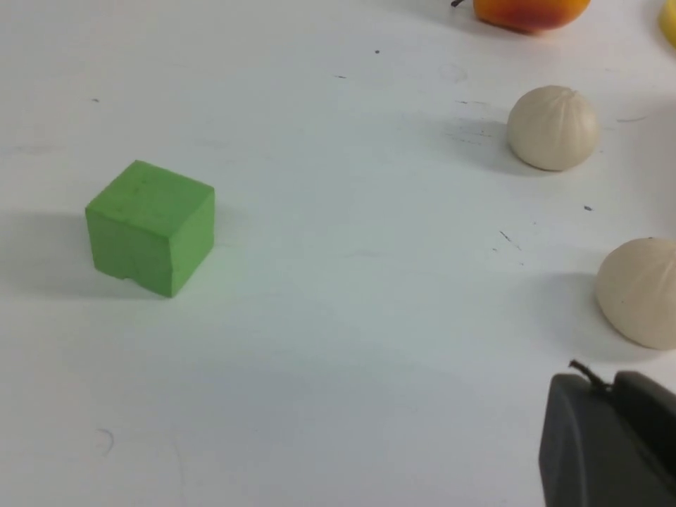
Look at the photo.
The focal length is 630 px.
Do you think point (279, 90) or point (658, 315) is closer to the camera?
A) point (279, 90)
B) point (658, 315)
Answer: B
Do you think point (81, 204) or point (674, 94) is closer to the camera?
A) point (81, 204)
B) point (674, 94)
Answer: A
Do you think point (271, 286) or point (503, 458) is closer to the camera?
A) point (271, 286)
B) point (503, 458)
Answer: B
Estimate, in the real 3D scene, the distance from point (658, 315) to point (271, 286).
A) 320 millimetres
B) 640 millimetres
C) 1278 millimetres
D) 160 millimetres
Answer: D
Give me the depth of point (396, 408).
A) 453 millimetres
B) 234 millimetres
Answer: B
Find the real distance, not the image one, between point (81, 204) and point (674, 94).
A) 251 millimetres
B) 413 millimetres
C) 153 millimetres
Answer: B
